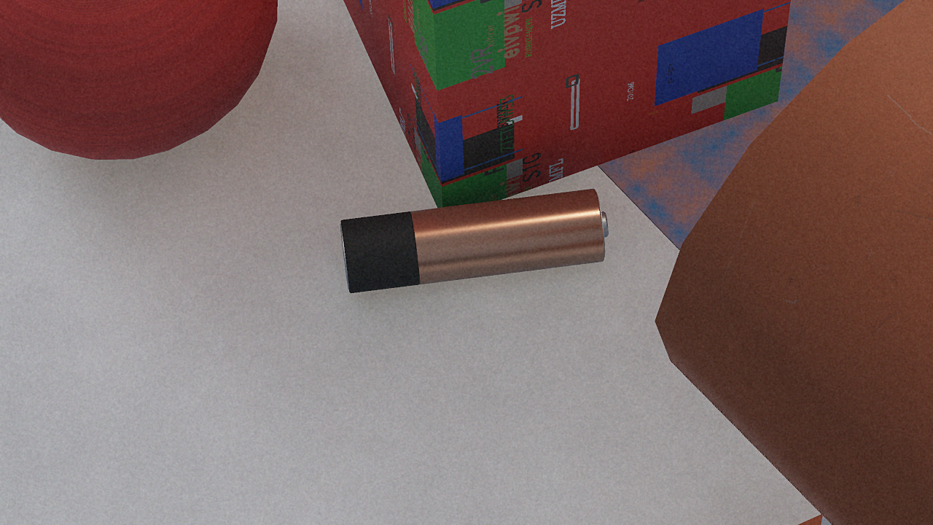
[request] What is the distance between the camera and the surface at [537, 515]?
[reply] 62.1 cm
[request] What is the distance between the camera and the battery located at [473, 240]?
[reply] 63.3 cm
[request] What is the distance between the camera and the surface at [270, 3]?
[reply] 63.4 cm
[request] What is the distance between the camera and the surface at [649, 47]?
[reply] 62.3 cm
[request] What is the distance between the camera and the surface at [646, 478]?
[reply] 62.4 cm
